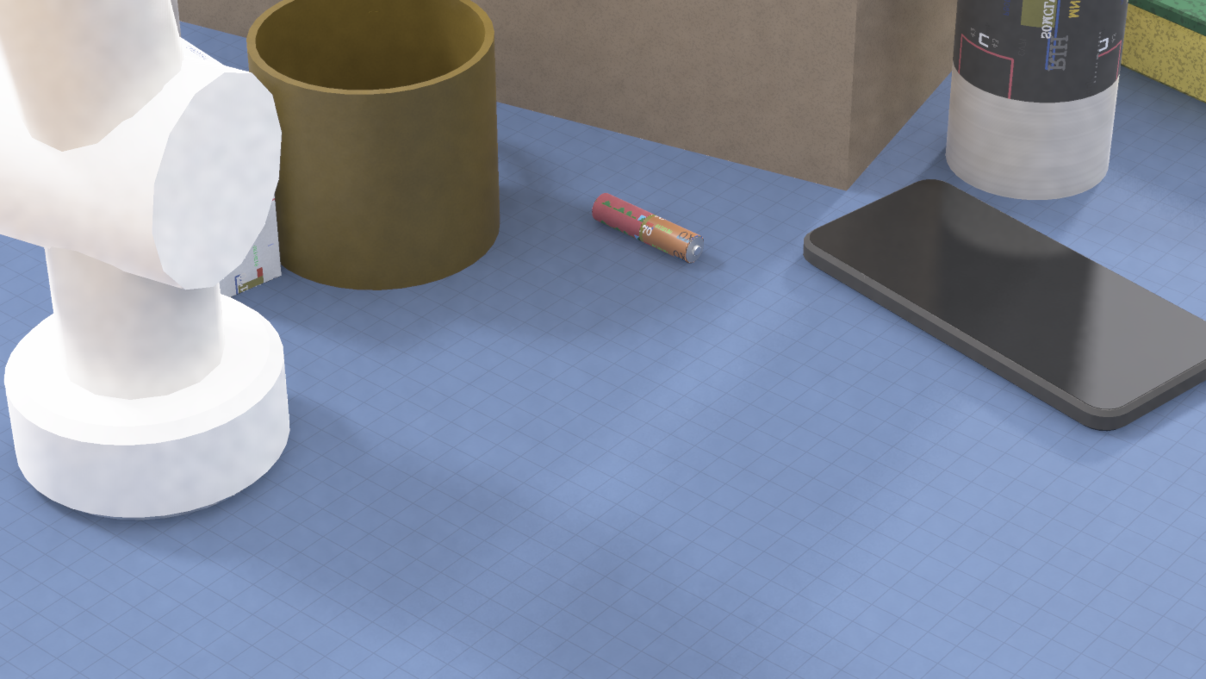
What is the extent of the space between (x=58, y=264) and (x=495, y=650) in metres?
0.172

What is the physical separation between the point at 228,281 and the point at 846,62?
0.754 feet

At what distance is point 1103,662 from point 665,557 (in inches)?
5.19

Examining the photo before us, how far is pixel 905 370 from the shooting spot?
2.836ft

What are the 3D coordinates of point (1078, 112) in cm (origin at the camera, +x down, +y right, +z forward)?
(-8.1, 16.9, 93.7)

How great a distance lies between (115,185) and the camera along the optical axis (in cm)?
73.6

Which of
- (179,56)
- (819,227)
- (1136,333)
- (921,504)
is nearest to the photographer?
(179,56)

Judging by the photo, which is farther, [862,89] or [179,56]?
[862,89]

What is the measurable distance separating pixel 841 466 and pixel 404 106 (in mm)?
188

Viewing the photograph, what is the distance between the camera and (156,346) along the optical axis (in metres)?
0.783

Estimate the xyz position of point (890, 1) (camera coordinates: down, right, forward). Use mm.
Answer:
(-122, 103, 949)

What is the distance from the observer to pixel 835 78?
938mm

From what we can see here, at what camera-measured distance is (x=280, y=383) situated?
0.811 meters

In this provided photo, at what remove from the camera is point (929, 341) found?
0.879 m

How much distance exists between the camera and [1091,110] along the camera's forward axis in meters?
0.940

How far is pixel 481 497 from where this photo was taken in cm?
80.8

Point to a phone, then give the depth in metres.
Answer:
(1016, 302), 0.883 metres
